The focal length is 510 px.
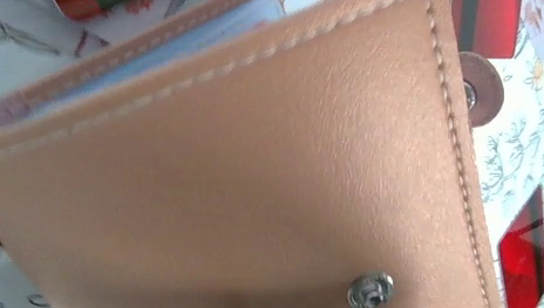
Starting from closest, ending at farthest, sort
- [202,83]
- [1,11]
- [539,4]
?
[202,83], [1,11], [539,4]

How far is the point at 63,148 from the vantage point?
2.89 inches

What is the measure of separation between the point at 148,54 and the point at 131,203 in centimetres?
3.3

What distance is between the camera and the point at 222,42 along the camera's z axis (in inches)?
2.74

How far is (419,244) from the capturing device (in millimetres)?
87

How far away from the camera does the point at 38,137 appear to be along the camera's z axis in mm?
73

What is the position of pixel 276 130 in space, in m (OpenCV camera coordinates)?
(0.001, -0.003, 0.074)

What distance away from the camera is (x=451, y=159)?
0.263 feet

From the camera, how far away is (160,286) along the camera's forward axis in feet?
0.28

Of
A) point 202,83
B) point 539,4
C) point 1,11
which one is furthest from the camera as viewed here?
point 539,4

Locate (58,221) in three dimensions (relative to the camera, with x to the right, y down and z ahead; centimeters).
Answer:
(-3.2, 1.0, 8.0)

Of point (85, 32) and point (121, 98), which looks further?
point (85, 32)

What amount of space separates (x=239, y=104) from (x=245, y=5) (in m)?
0.04

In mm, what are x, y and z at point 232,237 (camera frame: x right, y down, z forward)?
(-6, 13, 82)

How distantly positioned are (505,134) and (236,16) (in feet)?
0.55

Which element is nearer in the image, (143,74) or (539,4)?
(143,74)

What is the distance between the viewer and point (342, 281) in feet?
0.29

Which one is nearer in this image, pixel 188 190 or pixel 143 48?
pixel 188 190

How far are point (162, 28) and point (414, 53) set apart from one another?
0.05 metres

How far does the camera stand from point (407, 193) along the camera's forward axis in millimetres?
82

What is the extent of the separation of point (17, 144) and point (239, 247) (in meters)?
0.04

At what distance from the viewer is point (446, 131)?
7.8 centimetres

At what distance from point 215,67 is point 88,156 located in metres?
0.02
